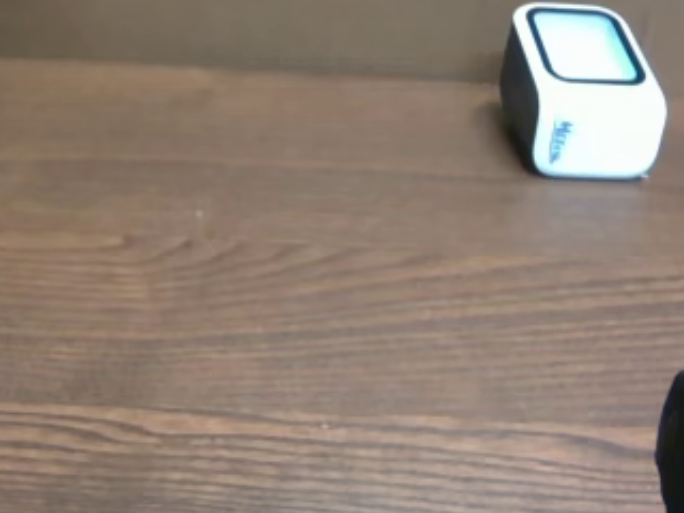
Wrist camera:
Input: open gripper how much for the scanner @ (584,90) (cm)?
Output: Something like 10.9 centimeters.
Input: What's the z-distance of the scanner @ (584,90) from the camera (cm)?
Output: 45.8 centimeters.
